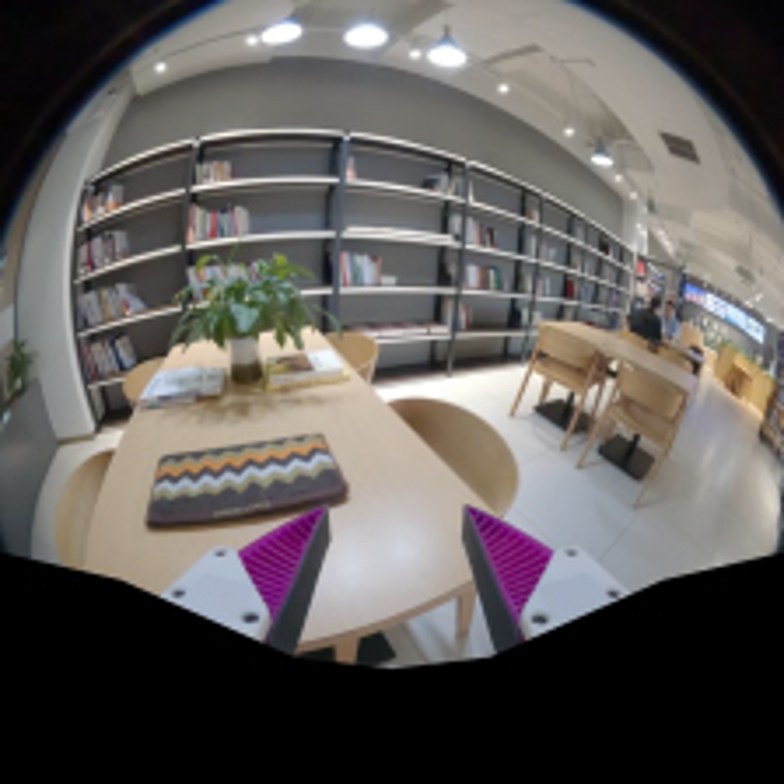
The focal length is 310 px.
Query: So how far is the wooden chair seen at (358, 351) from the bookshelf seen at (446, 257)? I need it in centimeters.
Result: The distance from the wooden chair seen at (358, 351) to the bookshelf seen at (446, 257) is 175.4 cm.
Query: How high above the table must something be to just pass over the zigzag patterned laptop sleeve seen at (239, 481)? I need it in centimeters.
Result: Measured up from the table, the highest point of the zigzag patterned laptop sleeve seen at (239, 481) is at 2.0 cm.
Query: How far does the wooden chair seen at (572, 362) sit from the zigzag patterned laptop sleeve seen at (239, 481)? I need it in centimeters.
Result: Taking depth into account, the zigzag patterned laptop sleeve seen at (239, 481) and the wooden chair seen at (572, 362) are 195.6 cm apart.
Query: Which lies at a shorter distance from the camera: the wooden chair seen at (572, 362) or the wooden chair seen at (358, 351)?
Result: Of the wooden chair seen at (572, 362) and the wooden chair seen at (358, 351), the shallower in depth is the wooden chair seen at (358, 351).
